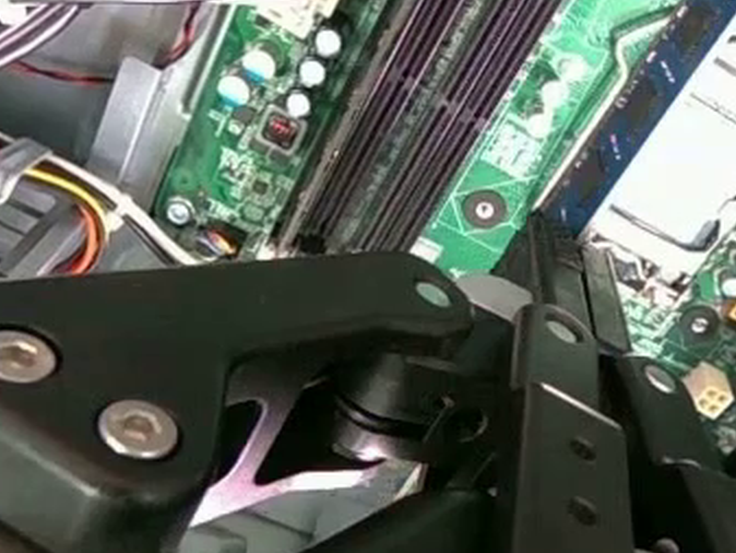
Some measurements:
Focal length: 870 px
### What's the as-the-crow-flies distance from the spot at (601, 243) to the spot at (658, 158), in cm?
3.0 cm.

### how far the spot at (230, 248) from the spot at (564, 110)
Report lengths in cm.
10.2 cm.

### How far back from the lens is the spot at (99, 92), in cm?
25.3 cm.

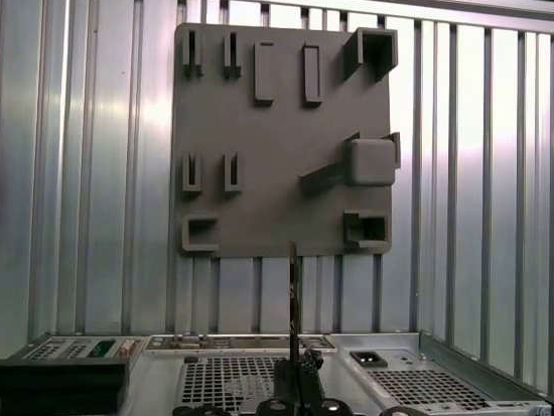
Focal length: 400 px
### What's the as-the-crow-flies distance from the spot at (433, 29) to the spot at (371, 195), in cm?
18.7 cm.

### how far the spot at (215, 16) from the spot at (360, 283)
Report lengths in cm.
29.0 cm.

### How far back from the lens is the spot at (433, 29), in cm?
41.1 cm.

